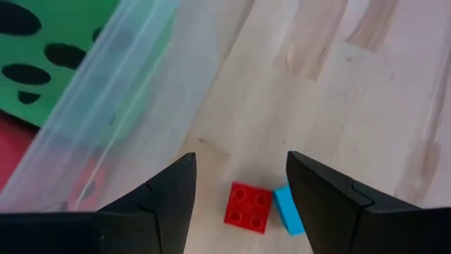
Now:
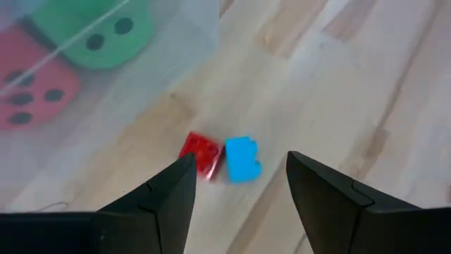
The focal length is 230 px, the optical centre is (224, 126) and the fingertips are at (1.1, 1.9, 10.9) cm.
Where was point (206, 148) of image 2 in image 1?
[255, 200]
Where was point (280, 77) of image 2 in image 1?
[312, 101]
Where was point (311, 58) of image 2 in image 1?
[342, 75]
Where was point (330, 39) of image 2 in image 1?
[357, 50]
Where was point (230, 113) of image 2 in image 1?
[267, 150]
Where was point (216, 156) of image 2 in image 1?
[268, 208]
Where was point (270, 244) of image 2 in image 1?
out of view
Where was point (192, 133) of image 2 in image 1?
[234, 184]
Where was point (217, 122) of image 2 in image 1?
[256, 163]
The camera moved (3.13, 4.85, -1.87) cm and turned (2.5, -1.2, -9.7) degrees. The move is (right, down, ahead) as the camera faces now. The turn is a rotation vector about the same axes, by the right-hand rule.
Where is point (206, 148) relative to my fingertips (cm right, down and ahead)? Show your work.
Match in image 1: (255, 200)
Lens distortion: small
With the camera's turn undone = (255, 200) rotated by (-2.5, 1.2, 9.7) degrees = (246, 216)
Shift in y = 216 - 148 = 68 px
Pixels from centre = 216 - 126 = 90 px
Depth = (focal length * move down - pixels from centre * move ahead) / shift = (230 * 4.85 - 90 * (-1.87)) / 68 = (1115.5 - (-168.3)) / 68 = 1283.8 / 68 = 18.9 cm
Right of the camera = (x - centre x) * depth / focal length = (206 - 224) * 18.9 / 230 = -1.5 cm
Down from the camera = (y - centre y) * depth / focal length = (148 - 126) * 18.9 / 230 = 1.8 cm
From the fingertips = (right, down, depth) - fingertips = (-1.5, 1.8, 18.9) - (1.1, 1.9, 10.9) = (-2.6, -0.1, 8.0) cm
Would closing now pinch that exact spot? no
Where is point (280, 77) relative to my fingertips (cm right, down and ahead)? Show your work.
Match in image 1: (312, 101)
Lens distortion: small
With the camera's turn undone = (312, 101) rotated by (-2.5, 1.2, 9.7) degrees = (319, 127)
Shift in y = 127 - 77 = 50 px
Pixels from centre = 127 - 126 = 1 px
Depth = (focal length * move down - pixels from centre * move ahead) / shift = (230 * 4.85 - 1 * (-1.87)) / 50 = (1115.5 - (-1.87)) / 50 = 1117.37 / 50 = 22.3 cm
Right of the camera = (x - centre x) * depth / focal length = (280 - 224) * 22.3 / 230 = 5.4 cm
Down from the camera = (y - centre y) * depth / focal length = (77 - 126) * 22.3 / 230 = -4.8 cm
From the fingertips = (right, down, depth) - fingertips = (5.4, -4.8, 22.3) - (1.1, 1.9, 10.9) = (4.3, -6.7, 11.4) cm
Would closing now pinch that exact spot? no
